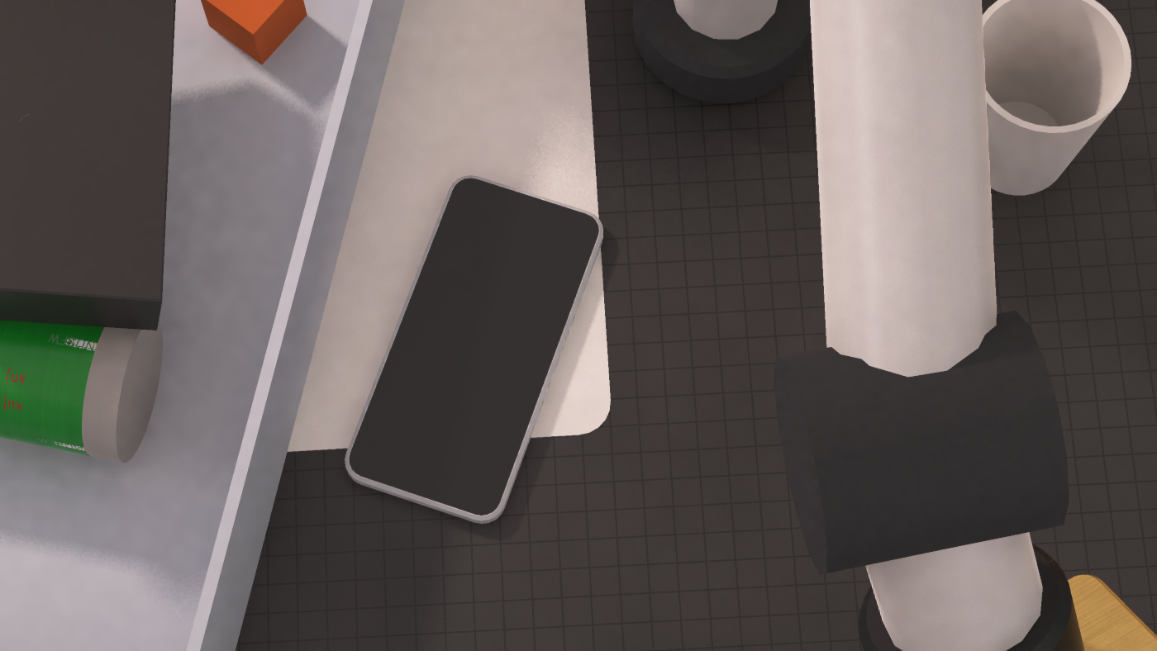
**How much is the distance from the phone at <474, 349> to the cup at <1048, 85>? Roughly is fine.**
287 mm

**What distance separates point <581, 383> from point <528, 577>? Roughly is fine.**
91 mm

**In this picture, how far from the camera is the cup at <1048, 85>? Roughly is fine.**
1170 mm

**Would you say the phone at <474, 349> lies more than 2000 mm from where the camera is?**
no

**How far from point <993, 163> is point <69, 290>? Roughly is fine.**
407 mm

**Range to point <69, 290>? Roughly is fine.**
1062 mm

